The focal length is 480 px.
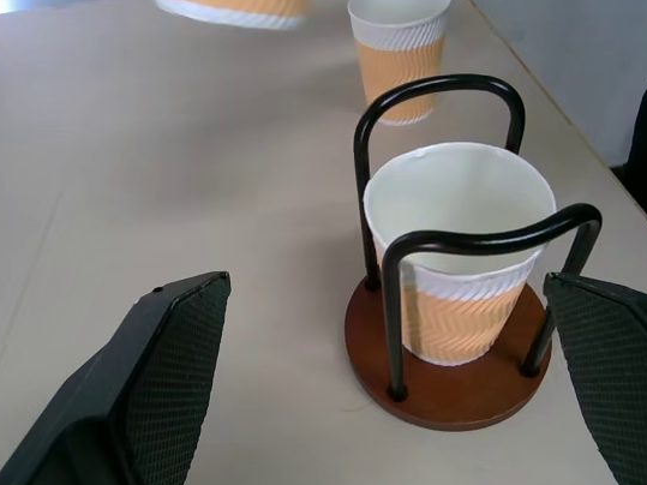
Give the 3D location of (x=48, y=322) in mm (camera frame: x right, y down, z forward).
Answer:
(-175, 51, 302)

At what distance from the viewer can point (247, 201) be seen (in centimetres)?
33.9

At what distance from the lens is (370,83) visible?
1.183 ft

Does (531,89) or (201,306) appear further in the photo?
(531,89)

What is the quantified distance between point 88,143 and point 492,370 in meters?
0.38

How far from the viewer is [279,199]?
33.4 centimetres

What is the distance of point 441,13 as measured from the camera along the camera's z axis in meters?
0.32

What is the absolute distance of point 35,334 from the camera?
0.976ft

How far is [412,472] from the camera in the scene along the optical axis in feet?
0.69

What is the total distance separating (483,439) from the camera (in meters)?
0.21

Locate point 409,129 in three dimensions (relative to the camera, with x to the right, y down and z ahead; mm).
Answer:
(66, -86, 360)

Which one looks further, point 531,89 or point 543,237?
point 531,89

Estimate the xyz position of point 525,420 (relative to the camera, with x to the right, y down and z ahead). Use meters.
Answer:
(0.094, 0.083, 0.215)

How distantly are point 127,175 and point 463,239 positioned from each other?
320mm

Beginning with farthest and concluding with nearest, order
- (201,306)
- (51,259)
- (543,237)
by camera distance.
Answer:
(51,259)
(543,237)
(201,306)

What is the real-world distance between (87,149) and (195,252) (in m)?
0.18

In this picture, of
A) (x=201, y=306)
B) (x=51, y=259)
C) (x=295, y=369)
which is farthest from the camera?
(x=51, y=259)

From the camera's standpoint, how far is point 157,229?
13.22 inches

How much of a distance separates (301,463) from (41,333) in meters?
0.19

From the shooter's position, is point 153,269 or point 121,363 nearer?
point 121,363

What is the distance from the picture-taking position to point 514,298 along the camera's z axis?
0.18m

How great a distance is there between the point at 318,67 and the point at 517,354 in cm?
31.7

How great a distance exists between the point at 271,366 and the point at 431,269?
0.416 ft
